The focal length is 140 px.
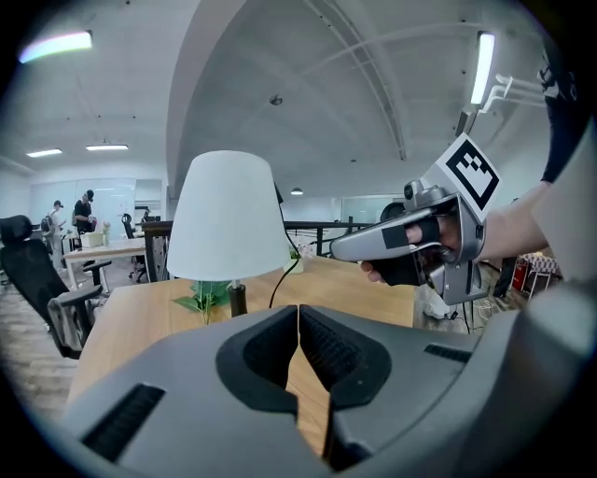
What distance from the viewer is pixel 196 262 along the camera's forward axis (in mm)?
148

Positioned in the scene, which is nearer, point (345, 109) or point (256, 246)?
point (256, 246)

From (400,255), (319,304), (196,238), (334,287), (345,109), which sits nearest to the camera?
(400,255)

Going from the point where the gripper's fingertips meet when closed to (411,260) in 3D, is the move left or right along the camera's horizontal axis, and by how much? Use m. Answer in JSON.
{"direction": "right", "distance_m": 0.128}

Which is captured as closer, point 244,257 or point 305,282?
point 244,257

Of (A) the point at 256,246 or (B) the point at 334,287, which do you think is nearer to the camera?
(A) the point at 256,246

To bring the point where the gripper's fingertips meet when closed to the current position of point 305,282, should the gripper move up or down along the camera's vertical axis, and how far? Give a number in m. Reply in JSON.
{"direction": "down", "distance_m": 0.154}

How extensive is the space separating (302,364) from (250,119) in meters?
4.496

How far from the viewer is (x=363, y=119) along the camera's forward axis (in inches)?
110.58

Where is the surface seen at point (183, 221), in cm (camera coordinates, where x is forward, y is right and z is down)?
(15.7, -15.4, -2.2)

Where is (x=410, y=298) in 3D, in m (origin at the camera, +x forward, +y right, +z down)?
(0.449, 0.447, 0.241)

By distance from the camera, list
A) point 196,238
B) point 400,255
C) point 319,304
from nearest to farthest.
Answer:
1. point 400,255
2. point 196,238
3. point 319,304

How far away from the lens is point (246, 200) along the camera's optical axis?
18.0cm

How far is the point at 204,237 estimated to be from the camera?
153 mm

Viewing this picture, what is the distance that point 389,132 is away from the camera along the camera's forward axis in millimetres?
3044

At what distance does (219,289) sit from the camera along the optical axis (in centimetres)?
41.3

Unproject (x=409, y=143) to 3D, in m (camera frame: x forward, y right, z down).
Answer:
(3.230, 3.441, -2.954)

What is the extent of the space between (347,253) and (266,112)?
4.126 m

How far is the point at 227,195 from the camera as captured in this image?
0.165 meters

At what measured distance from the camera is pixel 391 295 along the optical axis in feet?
1.607

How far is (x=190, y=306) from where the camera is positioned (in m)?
0.340

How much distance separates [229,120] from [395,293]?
4646 millimetres

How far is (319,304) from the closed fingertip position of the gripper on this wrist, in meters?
0.390

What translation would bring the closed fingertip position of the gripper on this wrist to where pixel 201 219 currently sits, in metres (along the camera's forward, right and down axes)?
(0.045, -0.128, -0.076)

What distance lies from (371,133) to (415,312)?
14.707ft

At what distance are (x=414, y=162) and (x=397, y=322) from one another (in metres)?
6.387

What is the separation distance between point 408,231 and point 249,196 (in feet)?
0.630
